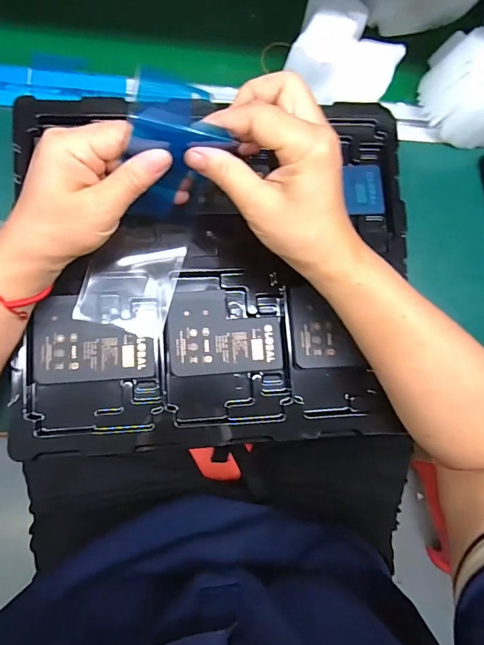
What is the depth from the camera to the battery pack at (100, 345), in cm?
31.9
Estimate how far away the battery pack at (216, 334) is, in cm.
33.3
